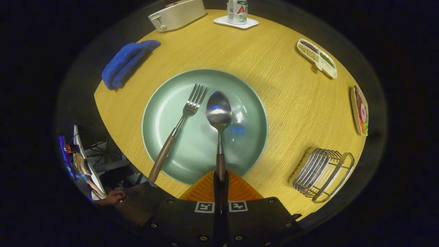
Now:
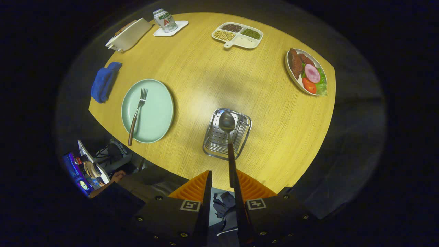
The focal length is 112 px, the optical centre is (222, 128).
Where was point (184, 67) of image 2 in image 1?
[273, 74]
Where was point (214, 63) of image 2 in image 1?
[308, 84]
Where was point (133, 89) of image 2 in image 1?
[177, 80]
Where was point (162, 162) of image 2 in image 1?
hidden
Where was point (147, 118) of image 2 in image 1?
[198, 140]
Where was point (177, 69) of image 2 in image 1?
[263, 74]
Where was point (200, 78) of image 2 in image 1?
[296, 98]
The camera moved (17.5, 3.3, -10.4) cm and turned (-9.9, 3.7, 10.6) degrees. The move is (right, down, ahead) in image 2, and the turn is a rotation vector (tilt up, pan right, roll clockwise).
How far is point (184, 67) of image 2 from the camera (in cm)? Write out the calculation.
Match in image 1: (273, 74)
Lens distortion: too large to triangulate
Depth by eye ≈ 27.0 cm
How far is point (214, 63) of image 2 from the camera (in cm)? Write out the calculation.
Match in image 1: (308, 84)
Lens distortion: too large to triangulate
Depth by eye ≈ 26.8 cm
